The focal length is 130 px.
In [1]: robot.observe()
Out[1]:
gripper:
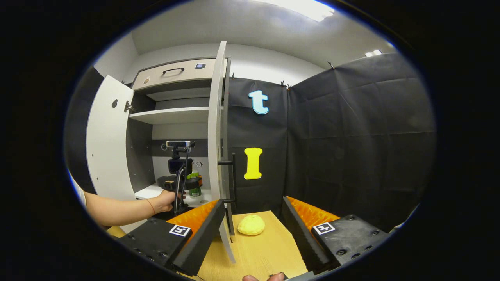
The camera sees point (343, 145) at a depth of 67.0 centimetres.
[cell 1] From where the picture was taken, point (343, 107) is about 66.1 centimetres away.
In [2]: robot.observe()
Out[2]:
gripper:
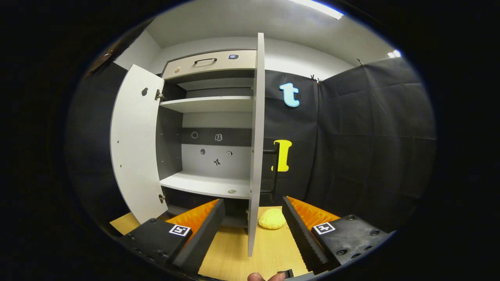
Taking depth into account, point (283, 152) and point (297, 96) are 61.2 centimetres apart.
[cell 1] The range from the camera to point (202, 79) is 45.4 centimetres.
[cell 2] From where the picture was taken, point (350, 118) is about 71.3 centimetres away.
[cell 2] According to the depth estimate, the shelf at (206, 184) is 58.7 centimetres from the camera.
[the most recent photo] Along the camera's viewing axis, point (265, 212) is 66.7 centimetres out.
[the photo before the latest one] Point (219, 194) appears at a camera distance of 20.3 centimetres.
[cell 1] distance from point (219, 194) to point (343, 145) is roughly 82.6 centimetres
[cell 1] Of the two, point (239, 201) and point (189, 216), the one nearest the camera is point (189, 216).
